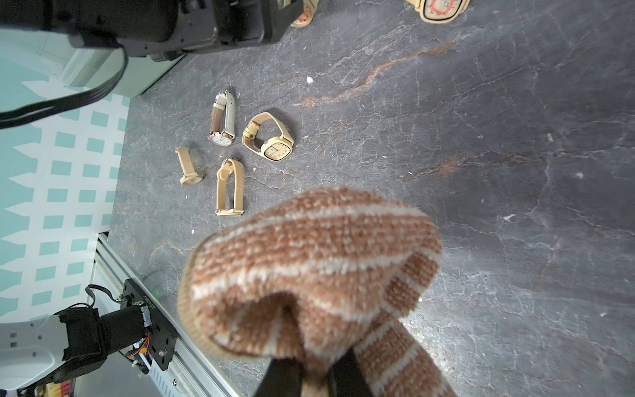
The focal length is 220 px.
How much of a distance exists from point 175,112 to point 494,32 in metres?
0.480

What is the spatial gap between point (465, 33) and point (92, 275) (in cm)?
89.7

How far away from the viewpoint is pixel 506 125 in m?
0.176

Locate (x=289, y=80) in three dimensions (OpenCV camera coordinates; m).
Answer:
(-0.029, -0.136, 0.288)

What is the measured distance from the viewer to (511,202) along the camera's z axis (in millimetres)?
172

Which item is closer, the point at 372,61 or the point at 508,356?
the point at 508,356

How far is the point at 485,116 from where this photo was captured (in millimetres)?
184

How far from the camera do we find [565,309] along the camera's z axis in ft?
0.510

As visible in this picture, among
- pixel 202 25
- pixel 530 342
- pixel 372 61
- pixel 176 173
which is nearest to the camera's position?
pixel 202 25

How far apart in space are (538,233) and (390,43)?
20.1cm

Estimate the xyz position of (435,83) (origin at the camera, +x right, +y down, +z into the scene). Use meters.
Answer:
(0.112, -0.093, 0.204)

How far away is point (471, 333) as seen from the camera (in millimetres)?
181

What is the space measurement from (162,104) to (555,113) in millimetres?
577

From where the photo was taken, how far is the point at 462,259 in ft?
0.612

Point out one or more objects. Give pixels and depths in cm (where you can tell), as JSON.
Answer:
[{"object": "square-dial watch", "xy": [271, 144], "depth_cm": 25.5}, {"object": "white-strap watch", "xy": [224, 120], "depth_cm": 34.0}, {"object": "brown-and-cream striped cloth", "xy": [309, 268]}]

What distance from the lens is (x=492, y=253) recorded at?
0.176 m

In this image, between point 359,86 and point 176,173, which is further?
point 176,173

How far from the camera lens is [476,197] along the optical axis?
0.184m
